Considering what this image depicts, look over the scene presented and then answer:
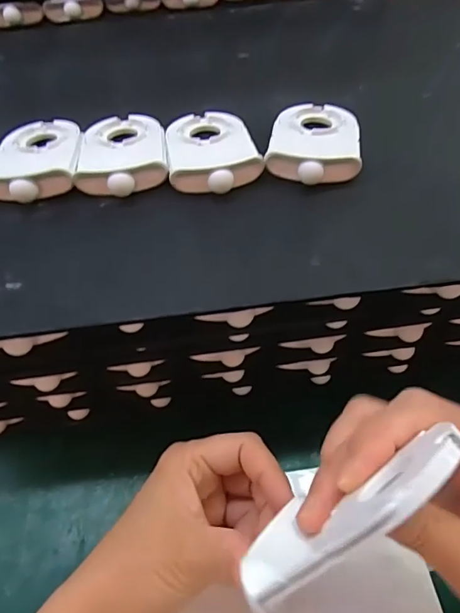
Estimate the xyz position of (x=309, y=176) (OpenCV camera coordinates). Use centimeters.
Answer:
(4.8, -7.9, 28.1)

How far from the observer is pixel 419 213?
270 mm

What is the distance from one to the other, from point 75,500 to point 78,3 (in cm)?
46.6

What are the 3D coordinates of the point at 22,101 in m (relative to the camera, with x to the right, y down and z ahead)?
(-0.165, -0.163, 0.367)

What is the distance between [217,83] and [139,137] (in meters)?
0.09

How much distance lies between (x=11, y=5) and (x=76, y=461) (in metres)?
0.45

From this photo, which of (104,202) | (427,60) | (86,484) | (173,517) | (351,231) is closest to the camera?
(173,517)

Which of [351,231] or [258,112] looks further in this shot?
[258,112]

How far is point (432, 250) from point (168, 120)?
202 millimetres

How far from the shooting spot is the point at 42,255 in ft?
0.86

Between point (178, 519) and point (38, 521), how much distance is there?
0.14m

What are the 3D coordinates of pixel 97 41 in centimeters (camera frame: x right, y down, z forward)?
(-12.2, -24.4, 42.6)

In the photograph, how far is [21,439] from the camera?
33.7 centimetres

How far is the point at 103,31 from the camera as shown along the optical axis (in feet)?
1.46

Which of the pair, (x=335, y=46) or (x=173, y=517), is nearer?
(x=173, y=517)

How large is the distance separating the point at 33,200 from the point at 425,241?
23.5 cm

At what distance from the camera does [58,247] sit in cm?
26.6

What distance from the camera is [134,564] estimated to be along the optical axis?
0.21 metres

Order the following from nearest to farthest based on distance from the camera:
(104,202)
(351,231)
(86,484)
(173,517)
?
1. (173,517)
2. (351,231)
3. (104,202)
4. (86,484)

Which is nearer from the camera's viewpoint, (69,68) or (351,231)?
(351,231)

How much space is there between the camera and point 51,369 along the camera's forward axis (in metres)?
0.33

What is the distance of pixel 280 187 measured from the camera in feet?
0.95

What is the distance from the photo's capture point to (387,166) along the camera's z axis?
0.30 meters
